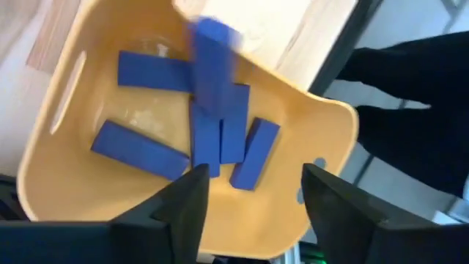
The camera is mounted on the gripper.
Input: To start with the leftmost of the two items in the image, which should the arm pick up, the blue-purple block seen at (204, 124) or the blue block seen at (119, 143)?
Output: the blue block
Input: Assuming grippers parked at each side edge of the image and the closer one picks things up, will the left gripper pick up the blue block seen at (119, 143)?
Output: yes
